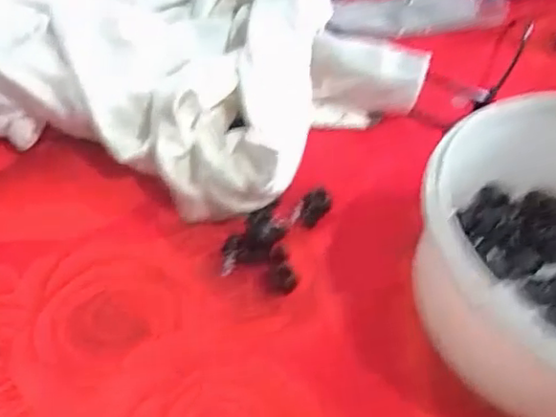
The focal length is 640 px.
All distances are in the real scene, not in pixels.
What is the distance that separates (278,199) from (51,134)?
13.8 centimetres

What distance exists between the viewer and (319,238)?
0.355 metres

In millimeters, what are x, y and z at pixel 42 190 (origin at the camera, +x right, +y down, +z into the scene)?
(-132, -10, 355)

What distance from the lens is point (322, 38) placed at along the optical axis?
40.9 centimetres

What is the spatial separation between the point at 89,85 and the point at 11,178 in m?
0.072

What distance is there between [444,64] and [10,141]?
311 mm

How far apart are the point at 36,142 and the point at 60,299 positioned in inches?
4.08

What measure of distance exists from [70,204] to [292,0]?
18.7 centimetres

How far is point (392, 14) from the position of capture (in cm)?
47.3

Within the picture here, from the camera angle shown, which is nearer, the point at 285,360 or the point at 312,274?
the point at 285,360

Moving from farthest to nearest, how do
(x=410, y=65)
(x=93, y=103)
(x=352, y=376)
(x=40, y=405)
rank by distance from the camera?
(x=410, y=65), (x=93, y=103), (x=352, y=376), (x=40, y=405)

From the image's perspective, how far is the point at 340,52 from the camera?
1.322ft

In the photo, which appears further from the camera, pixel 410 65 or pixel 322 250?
pixel 410 65

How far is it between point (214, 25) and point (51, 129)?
12.2cm

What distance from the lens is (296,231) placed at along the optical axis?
1.166 feet

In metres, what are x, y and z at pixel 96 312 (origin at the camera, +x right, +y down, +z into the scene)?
(-0.089, 0.051, 0.312)

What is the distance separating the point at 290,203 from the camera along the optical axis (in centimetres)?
36.2

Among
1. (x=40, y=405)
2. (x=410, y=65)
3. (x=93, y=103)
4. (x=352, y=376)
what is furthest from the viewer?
(x=410, y=65)

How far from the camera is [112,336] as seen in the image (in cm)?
30.5

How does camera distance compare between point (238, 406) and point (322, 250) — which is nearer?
point (238, 406)

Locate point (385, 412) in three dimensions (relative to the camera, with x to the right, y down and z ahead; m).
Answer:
(0.049, 0.093, 0.294)

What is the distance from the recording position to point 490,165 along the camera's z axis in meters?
0.357

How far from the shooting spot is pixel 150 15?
0.424m
